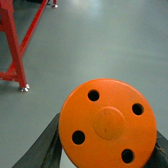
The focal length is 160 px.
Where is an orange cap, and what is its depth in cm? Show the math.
Position in the image: (108, 129)
Opposite edges: (58, 123), (155, 123)
Span in pixels = 155 - 58 = 97 px
Real span ≈ 4.5 cm
Depth = focal length × real span / span in pixels = 160 × 4.5 / 97 = 7.4 cm
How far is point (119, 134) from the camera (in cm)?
7.0
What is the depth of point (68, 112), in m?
0.073
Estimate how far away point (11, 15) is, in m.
0.720
